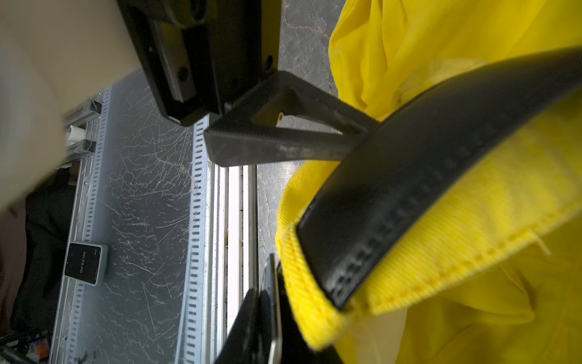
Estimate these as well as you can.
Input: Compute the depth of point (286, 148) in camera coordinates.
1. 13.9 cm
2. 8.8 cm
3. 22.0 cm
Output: 2.
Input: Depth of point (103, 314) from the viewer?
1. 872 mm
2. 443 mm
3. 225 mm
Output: 2.
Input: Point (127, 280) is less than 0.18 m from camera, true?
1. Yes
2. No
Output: 2.
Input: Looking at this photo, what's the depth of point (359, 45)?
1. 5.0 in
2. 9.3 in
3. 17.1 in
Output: 2.
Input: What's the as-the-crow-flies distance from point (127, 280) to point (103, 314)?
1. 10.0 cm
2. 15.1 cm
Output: 1.
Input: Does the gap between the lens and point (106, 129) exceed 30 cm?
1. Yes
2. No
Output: 1.
